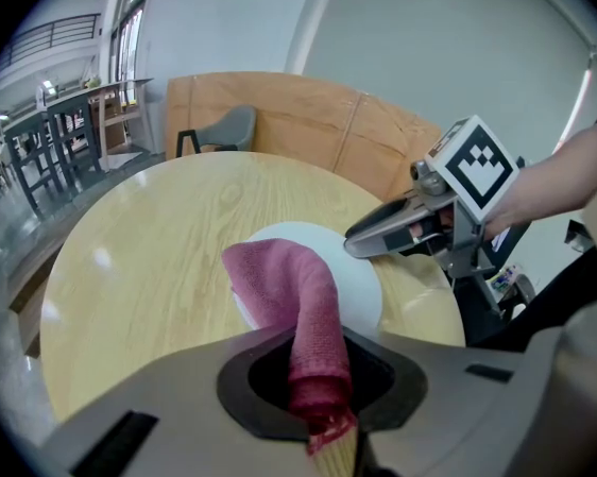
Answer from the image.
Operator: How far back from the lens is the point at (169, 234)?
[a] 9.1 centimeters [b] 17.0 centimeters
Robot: b
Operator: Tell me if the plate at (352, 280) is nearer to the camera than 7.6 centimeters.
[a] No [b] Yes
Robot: a
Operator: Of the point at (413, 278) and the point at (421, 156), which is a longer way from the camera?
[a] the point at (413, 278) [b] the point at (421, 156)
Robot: b
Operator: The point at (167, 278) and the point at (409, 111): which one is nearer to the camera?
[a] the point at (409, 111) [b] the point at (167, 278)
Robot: b
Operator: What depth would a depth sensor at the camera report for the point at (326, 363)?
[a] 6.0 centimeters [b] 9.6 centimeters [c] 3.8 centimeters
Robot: a
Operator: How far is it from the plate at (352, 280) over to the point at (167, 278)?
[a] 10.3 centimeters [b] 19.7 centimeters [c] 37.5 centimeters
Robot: b
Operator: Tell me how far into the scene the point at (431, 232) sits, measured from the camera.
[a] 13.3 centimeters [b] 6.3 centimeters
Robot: a
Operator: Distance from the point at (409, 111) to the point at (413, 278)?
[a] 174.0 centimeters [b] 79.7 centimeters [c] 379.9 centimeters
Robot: b
